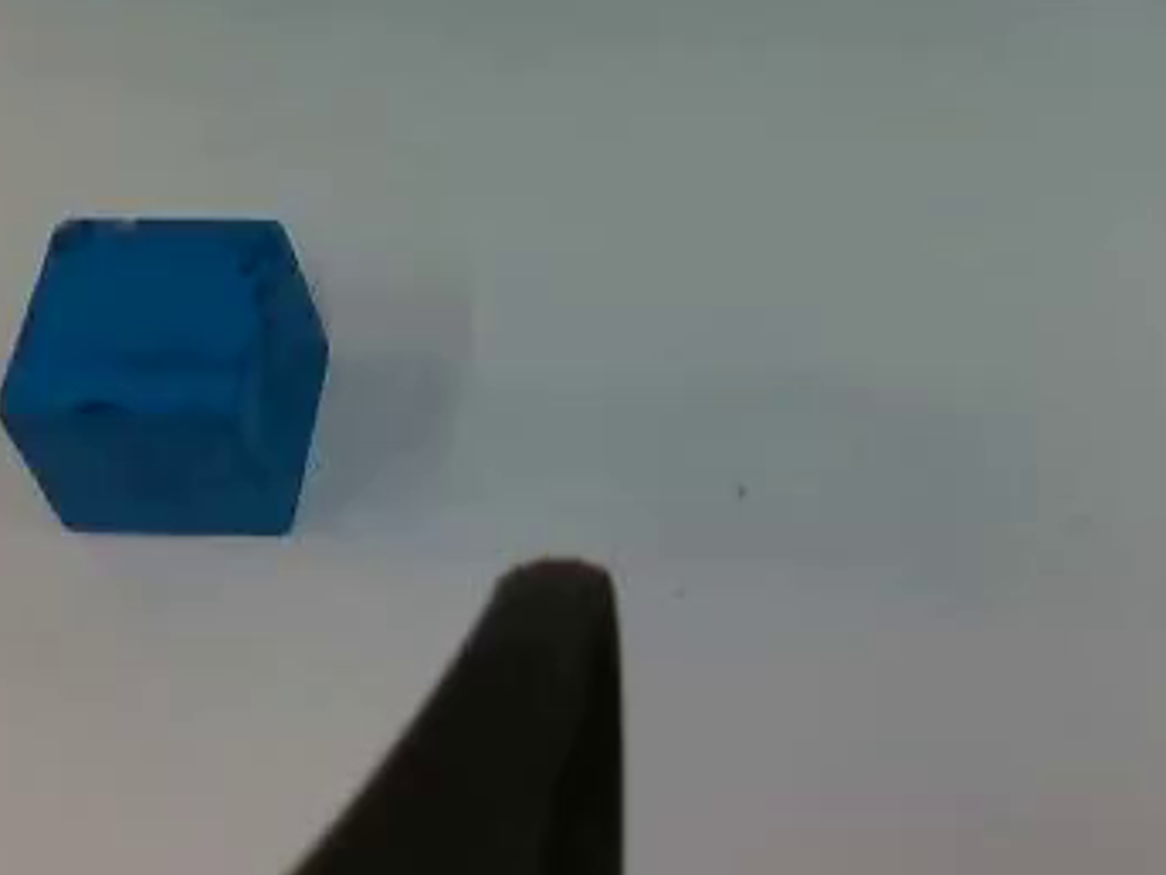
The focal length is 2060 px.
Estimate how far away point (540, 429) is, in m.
0.465
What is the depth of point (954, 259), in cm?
48.9
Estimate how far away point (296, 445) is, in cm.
45.4
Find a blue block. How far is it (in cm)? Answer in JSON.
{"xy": [164, 374], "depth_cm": 41.9}
